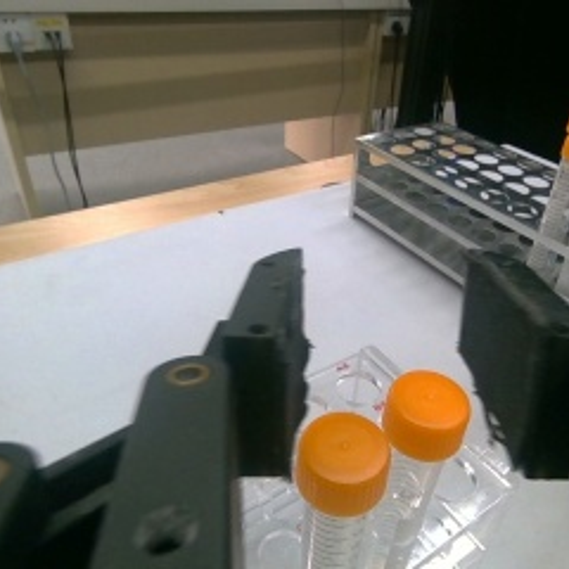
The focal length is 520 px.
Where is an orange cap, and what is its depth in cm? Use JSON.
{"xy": [344, 451], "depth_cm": 11.2}
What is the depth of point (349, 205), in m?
0.482
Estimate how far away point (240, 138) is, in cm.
258.7
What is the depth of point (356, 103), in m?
1.845
